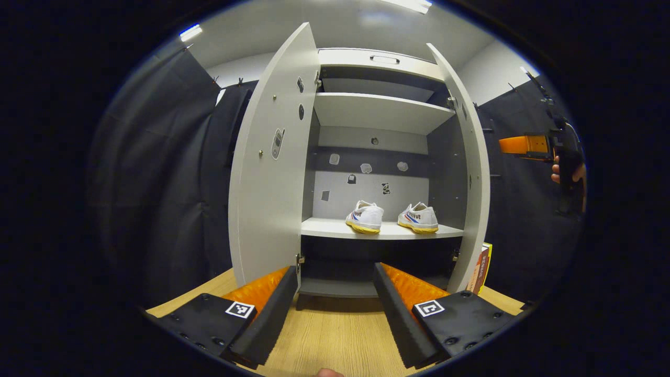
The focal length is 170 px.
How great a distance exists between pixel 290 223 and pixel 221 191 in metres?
0.853

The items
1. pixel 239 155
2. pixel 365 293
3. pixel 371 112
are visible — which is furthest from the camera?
pixel 371 112

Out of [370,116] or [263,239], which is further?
[370,116]

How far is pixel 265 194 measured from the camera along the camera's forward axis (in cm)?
20.5

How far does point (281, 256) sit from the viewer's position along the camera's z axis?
0.885 ft

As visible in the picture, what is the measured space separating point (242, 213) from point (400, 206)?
618mm

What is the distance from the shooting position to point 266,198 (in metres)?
0.209

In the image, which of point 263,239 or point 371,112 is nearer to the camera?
point 263,239

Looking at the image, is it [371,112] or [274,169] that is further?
[371,112]

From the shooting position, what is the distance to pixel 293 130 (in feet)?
0.950

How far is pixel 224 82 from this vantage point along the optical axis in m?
0.863

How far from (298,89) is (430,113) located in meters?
0.440

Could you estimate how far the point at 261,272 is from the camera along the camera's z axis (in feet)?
0.616

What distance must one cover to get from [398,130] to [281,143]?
1.876 feet

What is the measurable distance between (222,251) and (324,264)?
75.8cm

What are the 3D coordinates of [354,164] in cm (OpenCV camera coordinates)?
(8.1, -12.4, 65.2)

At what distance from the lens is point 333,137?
0.653 metres

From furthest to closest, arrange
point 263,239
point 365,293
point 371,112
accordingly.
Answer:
1. point 371,112
2. point 365,293
3. point 263,239

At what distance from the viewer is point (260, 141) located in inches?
6.94

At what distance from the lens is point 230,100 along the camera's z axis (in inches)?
35.07

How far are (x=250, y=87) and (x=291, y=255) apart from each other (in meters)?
1.355

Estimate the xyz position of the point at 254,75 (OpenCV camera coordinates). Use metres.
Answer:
(-0.649, -1.076, 0.931)

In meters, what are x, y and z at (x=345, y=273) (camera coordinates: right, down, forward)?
(0.041, 0.340, 0.546)
